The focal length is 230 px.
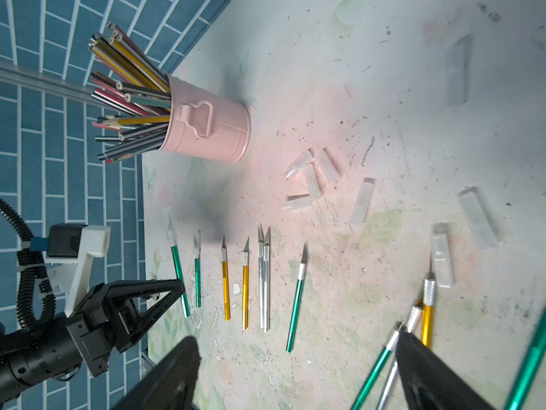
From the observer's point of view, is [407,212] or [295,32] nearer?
[407,212]

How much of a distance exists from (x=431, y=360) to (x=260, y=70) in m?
0.374

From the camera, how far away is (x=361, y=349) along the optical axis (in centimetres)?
22.9

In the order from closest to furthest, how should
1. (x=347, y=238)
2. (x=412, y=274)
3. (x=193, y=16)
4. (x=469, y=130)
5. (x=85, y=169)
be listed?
(x=469, y=130) < (x=412, y=274) < (x=347, y=238) < (x=193, y=16) < (x=85, y=169)

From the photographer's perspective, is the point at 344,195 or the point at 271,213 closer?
the point at 344,195

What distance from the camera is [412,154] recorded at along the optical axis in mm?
200

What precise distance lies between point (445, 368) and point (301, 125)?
0.269 meters

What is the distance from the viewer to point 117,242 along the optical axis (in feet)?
2.419

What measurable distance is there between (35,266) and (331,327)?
0.319 m

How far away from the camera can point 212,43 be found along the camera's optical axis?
45.4 cm

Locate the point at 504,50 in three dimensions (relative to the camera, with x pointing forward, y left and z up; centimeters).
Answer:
(15.7, -16.9, 10.5)

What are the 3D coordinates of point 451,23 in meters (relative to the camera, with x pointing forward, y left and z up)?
(0.182, -0.147, 0.139)

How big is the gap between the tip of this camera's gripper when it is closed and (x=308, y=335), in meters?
0.215

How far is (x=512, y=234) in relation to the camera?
15.0 centimetres

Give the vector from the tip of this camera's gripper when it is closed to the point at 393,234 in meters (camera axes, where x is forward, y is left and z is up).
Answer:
(0.117, -0.107, 0.028)

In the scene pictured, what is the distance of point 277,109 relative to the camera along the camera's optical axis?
0.325 metres

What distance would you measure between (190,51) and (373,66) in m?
0.440

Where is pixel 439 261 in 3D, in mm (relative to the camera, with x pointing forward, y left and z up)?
(174, -135, -43)

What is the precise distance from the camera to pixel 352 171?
0.242 meters

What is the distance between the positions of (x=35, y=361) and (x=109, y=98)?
0.287m

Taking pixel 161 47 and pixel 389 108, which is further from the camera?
pixel 161 47

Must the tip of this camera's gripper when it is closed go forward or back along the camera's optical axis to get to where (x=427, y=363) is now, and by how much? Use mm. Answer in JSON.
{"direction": "back", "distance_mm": 24}

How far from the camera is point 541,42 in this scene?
14.4 cm

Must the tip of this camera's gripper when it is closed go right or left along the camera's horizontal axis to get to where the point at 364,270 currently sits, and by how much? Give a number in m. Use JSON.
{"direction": "right", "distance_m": 0.087}

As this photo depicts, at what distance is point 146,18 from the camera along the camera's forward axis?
1.600ft

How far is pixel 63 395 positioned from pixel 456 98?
97.2 cm

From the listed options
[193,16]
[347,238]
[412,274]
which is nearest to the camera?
[412,274]
